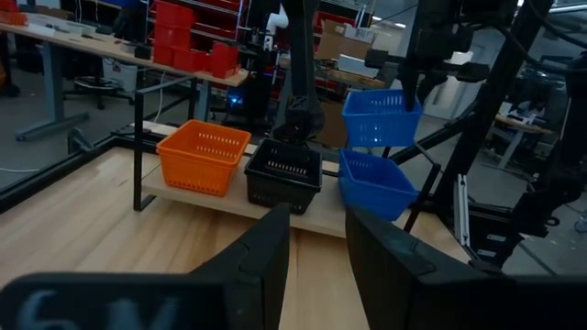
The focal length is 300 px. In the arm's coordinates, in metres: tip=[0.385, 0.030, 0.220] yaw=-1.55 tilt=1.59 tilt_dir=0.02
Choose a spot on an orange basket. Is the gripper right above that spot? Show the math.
Orange basket: pixel (198, 177)
Where the gripper would land: below the image
Offset right in the image ≈ -0.126 m
Offset up in the image ≈ 0.304 m
Image right, in the arm's axes = (cos(yaw), sin(yaw)) = (cos(-1.55), sin(-1.55)) = (0.021, -1.000)
Image up, in the arm's axes = (-sin(yaw), cos(yaw)) = (1.000, 0.021)
Move = offset right × image right + offset up × image up = -0.126 × (0.021, -1.000) + 0.304 × (1.000, 0.021) = (0.301, 0.132) m
Target = tip + move = (0.385, 0.030) + (0.301, 0.132) = (0.686, 0.162) m
Distance to move = √(0.301² + 0.132²) = 0.329 m
Lined up (within 0.02 m)? 0.329 ≥ 0.02, so no
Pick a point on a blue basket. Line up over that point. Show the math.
Blue basket: pixel (382, 125)
Where the gripper would land: below the image
Offset right in the image ≈ 0.140 m
Offset up in the image ≈ 0.400 m
Image right, in the arm's axes = (cos(yaw), sin(yaw)) = (cos(-1.55), sin(-1.55)) = (0.021, -1.000)
Image up, in the arm's axes = (-sin(yaw), cos(yaw)) = (1.000, 0.021)
Move = offset right × image right + offset up × image up = 0.140 × (0.021, -1.000) + 0.400 × (1.000, 0.021) = (0.403, -0.132) m
Target = tip + move = (0.385, 0.030) + (0.403, -0.132) = (0.788, -0.102) m
Distance to move = √(0.403² + (-0.132)²) = 0.424 m
Already lined up (within 0.02 m)? 0.424 ≥ 0.02, so no
